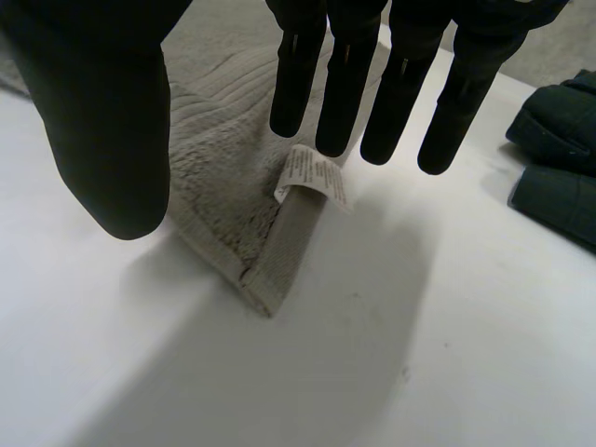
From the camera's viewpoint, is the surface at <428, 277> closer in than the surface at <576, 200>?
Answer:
Yes.
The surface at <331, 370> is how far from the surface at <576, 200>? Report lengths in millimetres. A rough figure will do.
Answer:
198 millimeters.
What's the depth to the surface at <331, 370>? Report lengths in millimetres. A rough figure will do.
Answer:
122 millimeters.
